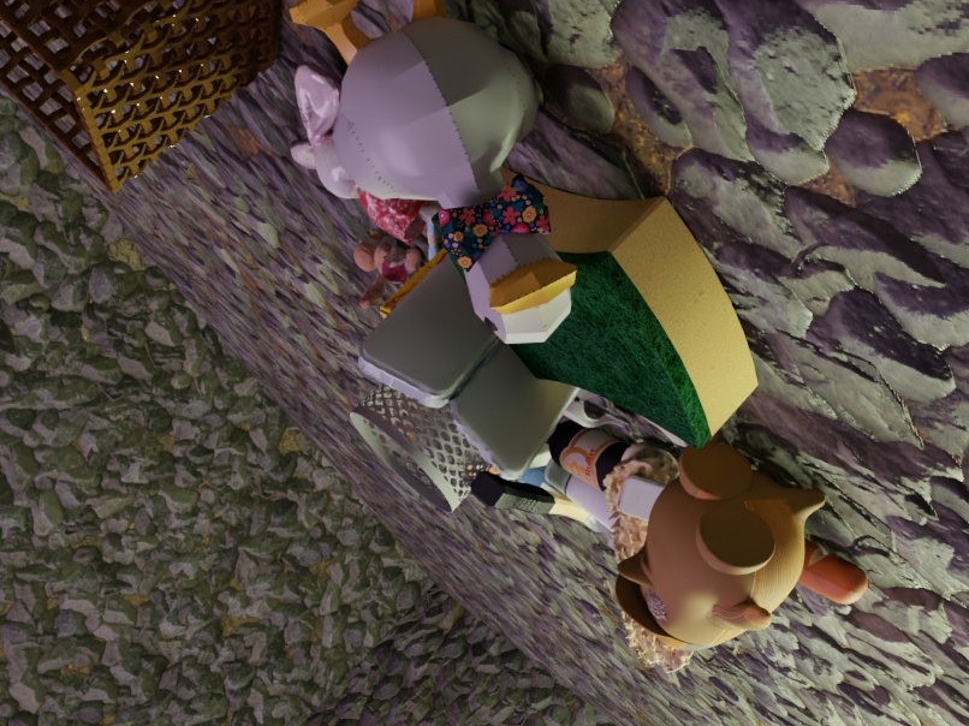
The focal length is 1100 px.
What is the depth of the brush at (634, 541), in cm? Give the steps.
Opposite edges: (640, 442), (657, 668)
Real size across the line of sight ≈ 24.4 cm
Size in pixels = √((657 − 640)² + (668 − 442)²) = 227 px
Depth = focal length × real size / size in pixels = 1100 × 24.4 / 227 = 118.2 cm
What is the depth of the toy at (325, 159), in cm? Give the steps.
Opposite edges: (294, 80), (435, 249)
Real size across the line of sight ≈ 20.6 cm
Size in pixels = √((435 − 294)² + (249 − 80)²) = 220 px
Depth = focal length × real size / size in pixels = 1100 × 20.6 / 220 = 103.0 cm
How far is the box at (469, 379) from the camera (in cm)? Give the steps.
Opposite edges: (390, 311), (544, 446)
Real size across the line of sight ≈ 18.8 cm
Size in pixels = √((544 − 390)² + (446 − 311)²) = 205 px
Depth = focal length × real size / size in pixels = 1100 × 18.8 / 205 = 100.9 cm
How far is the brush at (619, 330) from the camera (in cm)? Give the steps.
Opposite edges: (661, 197), (663, 429)
Real size across the line of sight ≈ 18.8 cm
Size in pixels = √((663 − 661)² + (429 − 197)²) = 232 px
Depth = focal length × real size / size in pixels = 1100 × 18.8 / 232 = 89.1 cm
